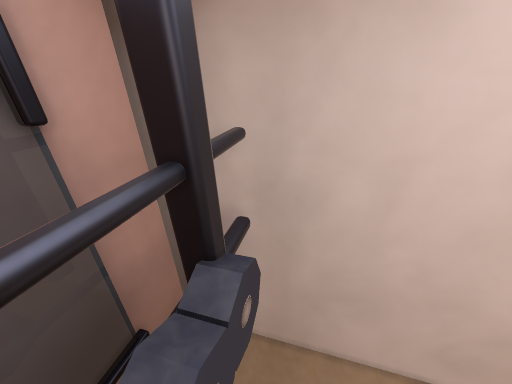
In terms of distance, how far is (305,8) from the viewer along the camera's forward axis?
619mm

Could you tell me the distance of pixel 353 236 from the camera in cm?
89.0

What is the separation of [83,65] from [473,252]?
135.7cm

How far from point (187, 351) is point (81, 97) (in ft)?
2.20

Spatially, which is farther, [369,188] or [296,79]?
[369,188]

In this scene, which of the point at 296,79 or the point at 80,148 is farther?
the point at 296,79

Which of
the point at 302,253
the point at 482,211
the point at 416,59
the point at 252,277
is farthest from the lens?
the point at 302,253

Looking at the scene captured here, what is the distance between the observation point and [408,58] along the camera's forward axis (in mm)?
602

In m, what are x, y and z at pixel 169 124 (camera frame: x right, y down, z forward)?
(-0.148, -0.116, 0.381)

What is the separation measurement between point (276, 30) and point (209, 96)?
0.30 m

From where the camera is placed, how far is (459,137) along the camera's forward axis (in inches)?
25.45

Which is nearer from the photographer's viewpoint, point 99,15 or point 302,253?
point 99,15

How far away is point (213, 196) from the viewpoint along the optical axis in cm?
47.8

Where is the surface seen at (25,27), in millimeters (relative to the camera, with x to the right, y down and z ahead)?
(-496, -354, 478)

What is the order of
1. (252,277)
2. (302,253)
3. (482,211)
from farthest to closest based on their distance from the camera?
(302,253)
(482,211)
(252,277)

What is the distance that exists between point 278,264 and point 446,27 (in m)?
0.99

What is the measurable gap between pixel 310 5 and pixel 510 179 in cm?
76.8

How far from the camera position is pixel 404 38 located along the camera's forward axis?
0.59m

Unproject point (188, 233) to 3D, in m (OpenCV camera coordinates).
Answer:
(-0.148, 0.091, 0.488)

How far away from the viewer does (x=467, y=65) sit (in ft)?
1.89

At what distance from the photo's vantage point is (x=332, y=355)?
1.26 meters

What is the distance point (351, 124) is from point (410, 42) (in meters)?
0.24

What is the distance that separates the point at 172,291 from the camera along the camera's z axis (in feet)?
3.51
